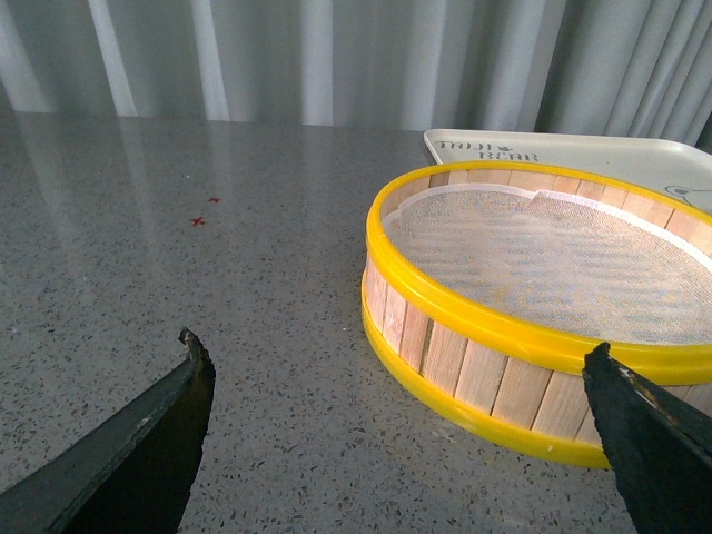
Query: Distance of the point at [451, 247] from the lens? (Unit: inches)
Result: The point at [451, 247] sits about 12.2 in away.
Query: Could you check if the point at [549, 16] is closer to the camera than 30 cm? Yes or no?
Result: No.
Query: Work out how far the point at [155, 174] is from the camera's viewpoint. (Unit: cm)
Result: Maybe 48.1 cm.
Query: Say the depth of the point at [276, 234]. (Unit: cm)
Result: That's 37.4 cm.
